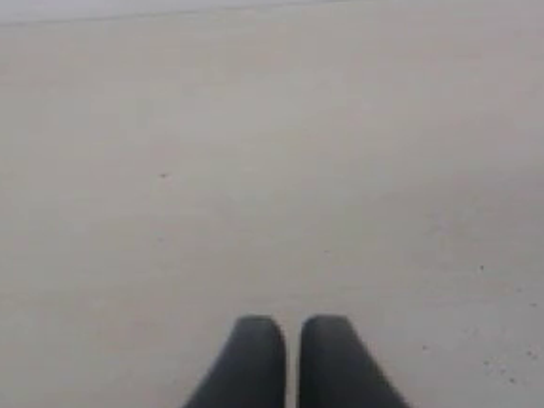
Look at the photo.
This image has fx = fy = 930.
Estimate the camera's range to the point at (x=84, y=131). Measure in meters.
I'd estimate 0.55 meters.
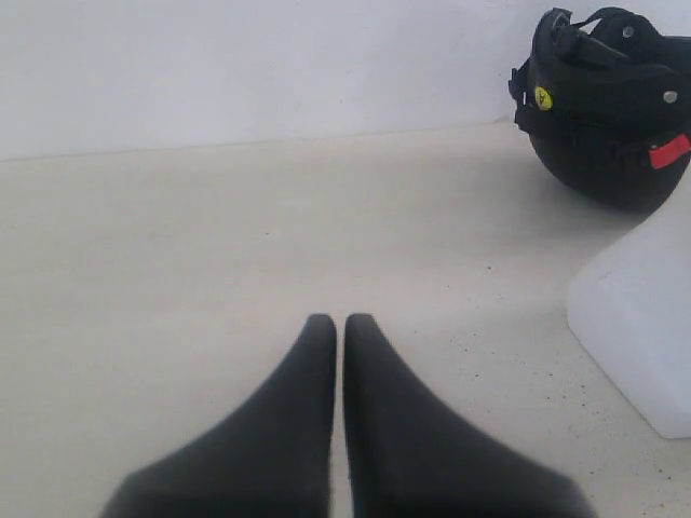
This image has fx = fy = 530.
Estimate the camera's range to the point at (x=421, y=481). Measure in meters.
I'd estimate 0.06 meters.
